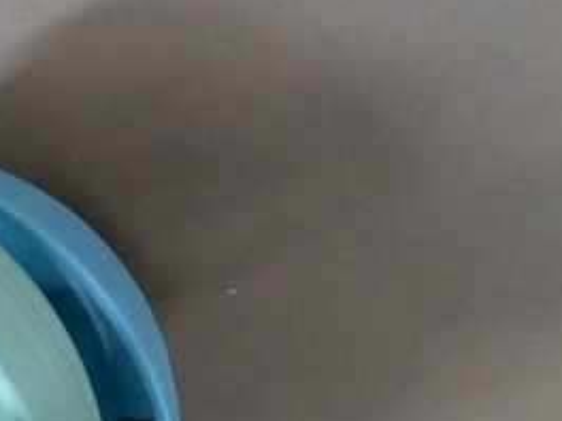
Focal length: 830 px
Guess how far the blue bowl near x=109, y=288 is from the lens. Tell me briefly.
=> From the lens, the blue bowl near x=109, y=288 is about 6.8 inches away.
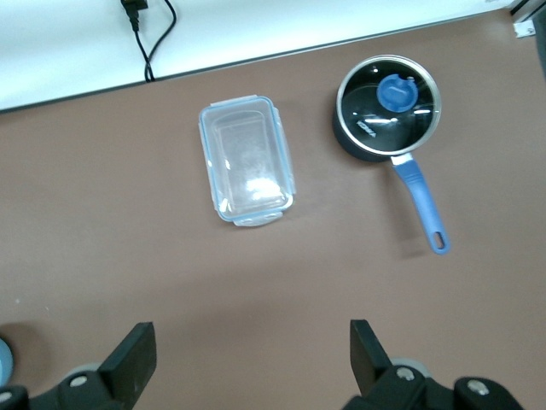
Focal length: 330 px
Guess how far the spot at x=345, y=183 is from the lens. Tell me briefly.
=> From the lens, the spot at x=345, y=183 is about 24.8 inches away.
